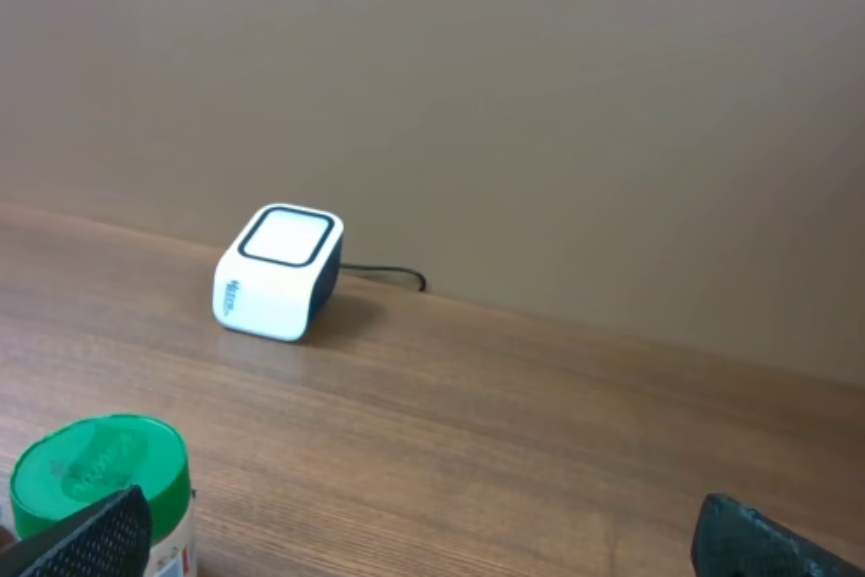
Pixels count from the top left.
The green-lidded jar at (115, 452) lies at roughly 23.7 centimetres from the camera.
To center on the green-lidded jar at (115, 452), the arm must translate left.
